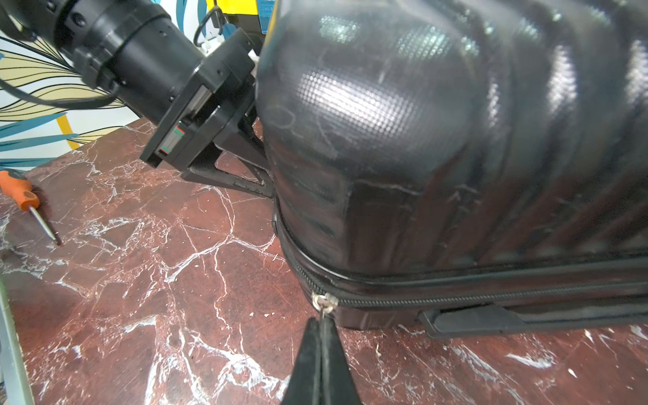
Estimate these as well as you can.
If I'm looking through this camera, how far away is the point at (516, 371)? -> approximately 18.9 cm
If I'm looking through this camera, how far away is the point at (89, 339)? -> approximately 22.3 cm
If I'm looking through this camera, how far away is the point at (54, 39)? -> approximately 11.7 cm
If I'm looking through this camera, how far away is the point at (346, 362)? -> approximately 7.0 cm
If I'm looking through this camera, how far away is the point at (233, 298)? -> approximately 24.1 cm
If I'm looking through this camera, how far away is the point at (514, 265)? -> approximately 10.9 cm
